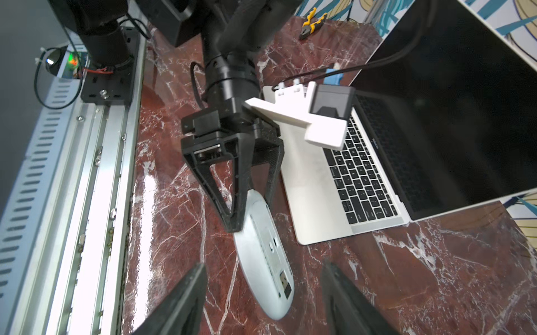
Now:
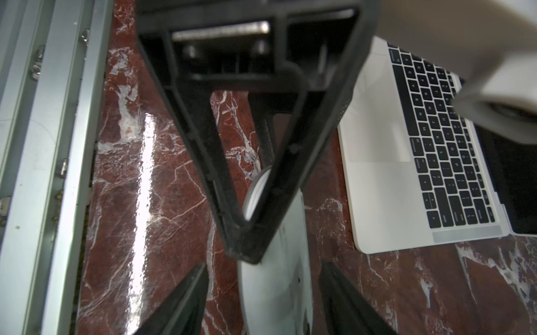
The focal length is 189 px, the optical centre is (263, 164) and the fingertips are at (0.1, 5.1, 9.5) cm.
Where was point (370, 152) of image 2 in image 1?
[303, 180]
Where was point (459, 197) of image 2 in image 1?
[369, 201]
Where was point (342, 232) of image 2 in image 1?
[289, 233]
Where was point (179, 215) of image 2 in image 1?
[182, 234]
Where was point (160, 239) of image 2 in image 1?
[171, 249]
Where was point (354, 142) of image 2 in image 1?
[292, 175]
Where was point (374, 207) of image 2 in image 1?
[308, 214]
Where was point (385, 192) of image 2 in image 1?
[315, 204]
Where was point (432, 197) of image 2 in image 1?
[349, 204]
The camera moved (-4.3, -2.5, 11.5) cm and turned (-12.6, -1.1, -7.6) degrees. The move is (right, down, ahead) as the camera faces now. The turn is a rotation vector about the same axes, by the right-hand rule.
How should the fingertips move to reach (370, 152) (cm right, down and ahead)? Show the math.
Match in image 1: (303, 180)
Lens distortion: small
Without the rotation = (303, 180) rotated by (12.6, 1.1, 7.6) degrees = (307, 144)
Shift in x = 307 - 370 = -63 px
Pixels from centre = 307 - 263 = 44 px
Depth = (focal length * move right - pixels from centre * move ahead) / shift = (189 * (-4.3) - 44 * 11.5) / (-63) = (-812.7 - 506) / (-63) = -1318.7 / (-63) = 20.9 cm
Right of the camera = (x - centre x) * depth / focal length = (370 - 263) * 20.9 / 189 = 11.8 cm
Down from the camera = (y - centre y) * depth / focal length = (152 - 164) * 20.9 / 189 = -1.3 cm
Offset = (right, down, depth) - fingertips = (11.8, -1.3, 20.9) - (0.1, 5.1, 9.5) = (11.7, -6.4, 11.4) cm
Between the fingers? no
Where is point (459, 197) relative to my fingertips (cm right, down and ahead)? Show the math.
Match in image 1: (369, 201)
Lens distortion: small
Without the rotation = (369, 201) rotated by (12.6, 1.1, 7.6) degrees = (368, 173)
Shift in x = 368 - 459 = -91 px
Pixels from centre = 368 - 263 = 105 px
Depth = (focal length * move right - pixels from centre * move ahead) / shift = (189 * (-4.3) - 105 * 11.5) / (-91) = (-812.7 - 1207.5) / (-91) = -2020.2 / (-91) = 22.2 cm
Right of the camera ~ 23.1 cm
Down from the camera ~ 3.6 cm
Offset = (right, down, depth) - fingertips = (23.1, 3.6, 22.2) - (0.1, 5.1, 9.5) = (23.0, -1.5, 12.7) cm
Between the fingers? no
